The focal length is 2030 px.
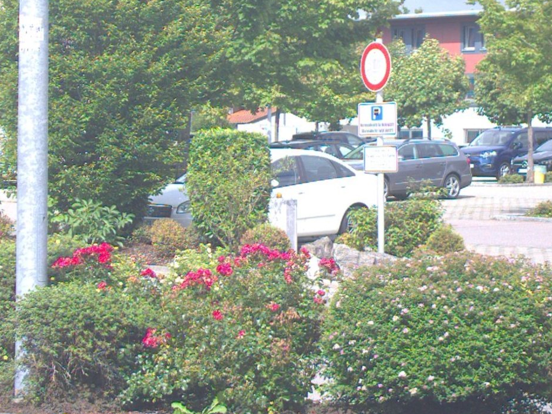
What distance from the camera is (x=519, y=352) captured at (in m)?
10.3

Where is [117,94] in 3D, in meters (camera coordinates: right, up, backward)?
(-2.05, 1.45, -26.17)

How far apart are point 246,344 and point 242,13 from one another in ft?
63.9

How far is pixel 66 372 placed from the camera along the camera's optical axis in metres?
11.7

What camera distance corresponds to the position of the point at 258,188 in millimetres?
25103

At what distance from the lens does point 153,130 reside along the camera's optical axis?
26.6m

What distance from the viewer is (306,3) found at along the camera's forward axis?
30.6m

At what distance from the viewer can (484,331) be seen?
33.5 feet

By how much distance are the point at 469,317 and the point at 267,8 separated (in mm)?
19672

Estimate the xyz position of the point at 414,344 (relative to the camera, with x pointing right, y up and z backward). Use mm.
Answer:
(696, -687, -10295)

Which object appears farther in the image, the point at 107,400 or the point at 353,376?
the point at 107,400

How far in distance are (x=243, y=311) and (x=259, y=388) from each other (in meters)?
0.60

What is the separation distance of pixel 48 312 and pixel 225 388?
1.10 metres

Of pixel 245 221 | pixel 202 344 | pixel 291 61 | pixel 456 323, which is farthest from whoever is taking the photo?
pixel 291 61

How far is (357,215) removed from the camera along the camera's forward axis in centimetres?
3029

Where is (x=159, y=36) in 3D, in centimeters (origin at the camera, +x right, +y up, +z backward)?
(-152, 221, -2644)

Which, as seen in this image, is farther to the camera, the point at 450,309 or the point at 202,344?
the point at 202,344

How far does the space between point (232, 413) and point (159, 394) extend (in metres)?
0.75

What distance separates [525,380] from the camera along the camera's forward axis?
10326 mm

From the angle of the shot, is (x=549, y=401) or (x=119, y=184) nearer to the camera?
(x=549, y=401)

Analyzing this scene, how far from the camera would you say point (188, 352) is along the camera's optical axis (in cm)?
1185

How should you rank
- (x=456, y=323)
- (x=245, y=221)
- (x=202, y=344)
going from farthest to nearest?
(x=245, y=221), (x=202, y=344), (x=456, y=323)

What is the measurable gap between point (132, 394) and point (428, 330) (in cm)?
225
